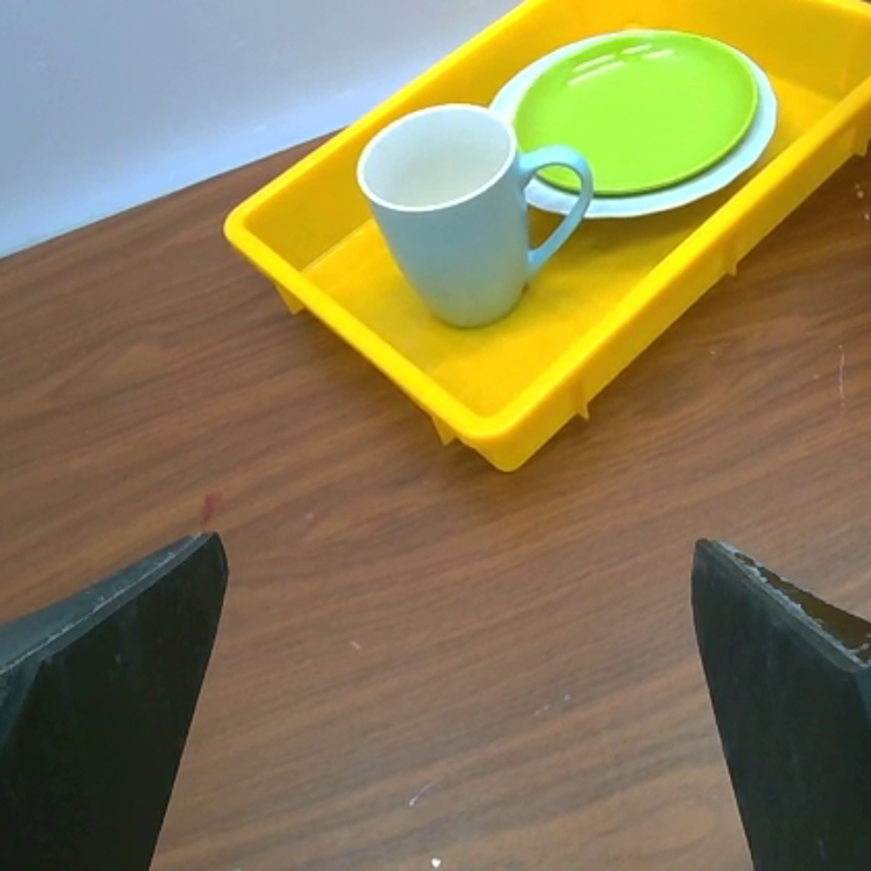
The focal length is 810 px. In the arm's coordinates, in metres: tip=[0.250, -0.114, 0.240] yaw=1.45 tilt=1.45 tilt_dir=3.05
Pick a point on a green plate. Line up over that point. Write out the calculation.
Green plate: pixel (654, 106)
Where the gripper would land: (587, 792)
Gap right in the picture ≈ 0.074 m
Gap up in the picture ≈ 0.382 m
Picture right, in the arm's axes = (cos(yaw), sin(yaw)) = (cos(1.45), sin(1.45)) = (0.121, 0.993)
Picture up, in the arm's axes = (-sin(yaw), cos(yaw)) = (-0.993, 0.121)
Move = gap right * picture right + gap up * picture up = 0.074 * (0.121, 0.993) + 0.382 * (-0.993, 0.121) = (-0.370, 0.120) m
New position = tip + move = (0.250, -0.114) + (-0.370, 0.120) = (-0.120, 0.006) m
Length of the move = sqrt((-0.370)^2 + 0.120^2) = 0.389 m
Lined up to begin with (within 0.02 m)? 0.389 >= 0.02, so no
